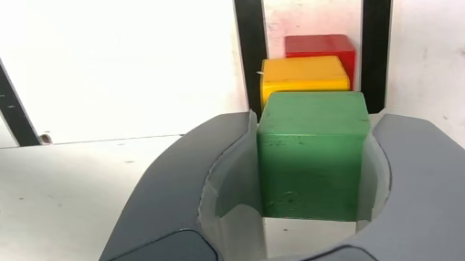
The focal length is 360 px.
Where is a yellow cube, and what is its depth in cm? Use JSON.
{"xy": [319, 73], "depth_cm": 17.5}
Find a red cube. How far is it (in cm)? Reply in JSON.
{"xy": [307, 46], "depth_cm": 21.0}
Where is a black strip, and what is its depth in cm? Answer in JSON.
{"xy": [20, 120], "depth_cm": 27.3}
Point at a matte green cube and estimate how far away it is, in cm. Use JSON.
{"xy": [312, 140], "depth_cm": 11.7}
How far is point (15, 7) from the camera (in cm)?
23.1
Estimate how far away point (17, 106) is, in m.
0.267
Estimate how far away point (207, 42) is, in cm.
23.6
